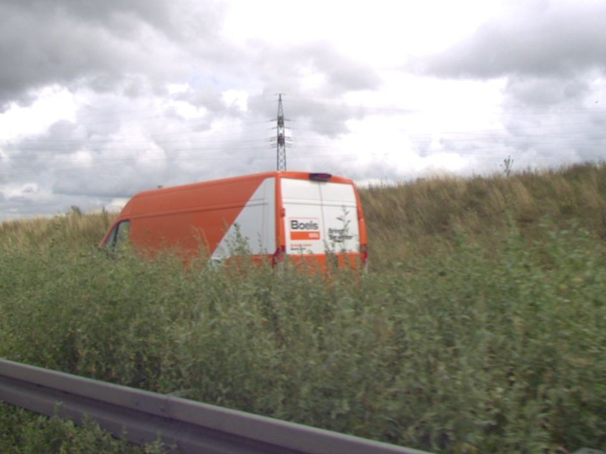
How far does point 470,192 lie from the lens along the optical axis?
6784mm

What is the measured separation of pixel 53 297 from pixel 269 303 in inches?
155

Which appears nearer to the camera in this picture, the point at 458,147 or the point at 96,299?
the point at 96,299

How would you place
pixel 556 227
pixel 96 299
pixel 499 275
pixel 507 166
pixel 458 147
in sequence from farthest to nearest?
1. pixel 507 166
2. pixel 458 147
3. pixel 96 299
4. pixel 499 275
5. pixel 556 227

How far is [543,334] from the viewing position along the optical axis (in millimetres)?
2760

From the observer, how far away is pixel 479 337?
10.3 ft

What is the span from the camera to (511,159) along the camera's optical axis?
29.4 m

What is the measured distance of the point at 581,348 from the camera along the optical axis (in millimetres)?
2514

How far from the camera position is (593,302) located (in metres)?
2.95

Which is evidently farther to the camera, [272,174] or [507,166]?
[507,166]

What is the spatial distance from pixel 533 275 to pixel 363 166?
4433 millimetres

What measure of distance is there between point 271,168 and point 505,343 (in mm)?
6541

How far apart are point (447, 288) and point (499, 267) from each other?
1.53ft

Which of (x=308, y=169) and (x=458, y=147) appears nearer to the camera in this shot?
(x=458, y=147)

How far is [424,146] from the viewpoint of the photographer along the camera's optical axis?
7006 mm

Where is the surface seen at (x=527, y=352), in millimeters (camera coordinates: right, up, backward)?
(832, -454, -2414)

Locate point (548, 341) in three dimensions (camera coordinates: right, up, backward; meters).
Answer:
(0.99, -0.45, -2.62)

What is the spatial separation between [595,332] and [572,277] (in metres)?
0.51

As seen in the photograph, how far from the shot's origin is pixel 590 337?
2.98m

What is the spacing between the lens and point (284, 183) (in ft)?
27.7

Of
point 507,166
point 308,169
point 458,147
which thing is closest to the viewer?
point 458,147

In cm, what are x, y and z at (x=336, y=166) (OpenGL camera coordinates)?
(41, 71, -793)

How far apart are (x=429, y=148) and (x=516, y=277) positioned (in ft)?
13.4
